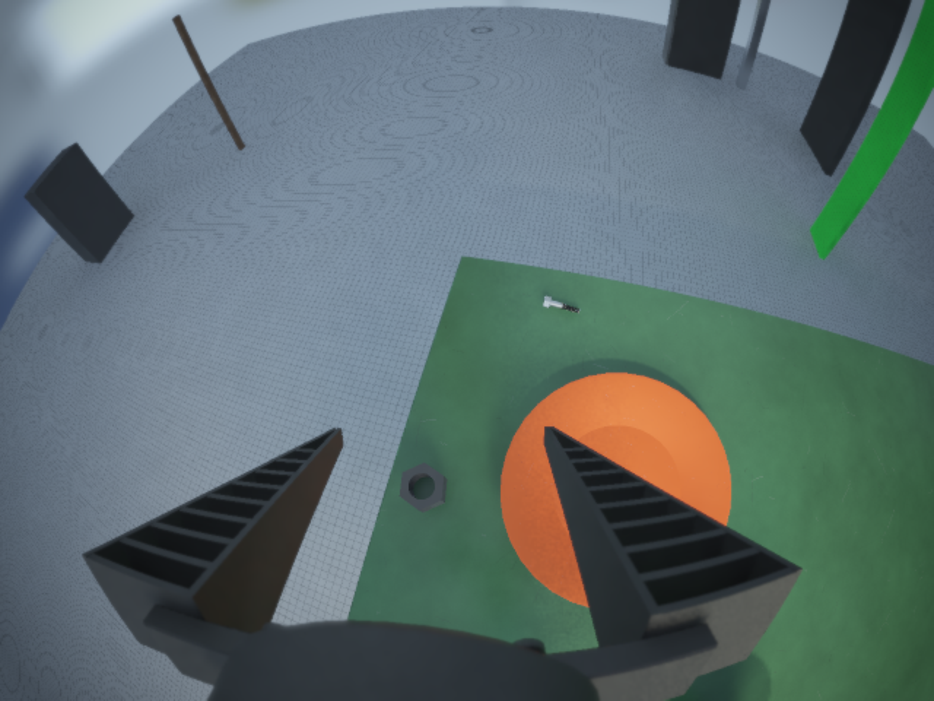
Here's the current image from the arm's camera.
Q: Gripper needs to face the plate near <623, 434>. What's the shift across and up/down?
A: 135 mm right; 74 mm down
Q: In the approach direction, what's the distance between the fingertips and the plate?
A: 142 mm
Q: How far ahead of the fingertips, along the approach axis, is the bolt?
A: 225 mm
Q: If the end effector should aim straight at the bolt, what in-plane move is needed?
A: 95 mm right; 16 mm up
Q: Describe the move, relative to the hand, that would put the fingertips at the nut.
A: 31 mm left; 101 mm down; 129 mm forward
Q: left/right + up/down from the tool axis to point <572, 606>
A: 87 mm right; 177 mm down
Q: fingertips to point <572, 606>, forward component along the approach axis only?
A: 60 mm
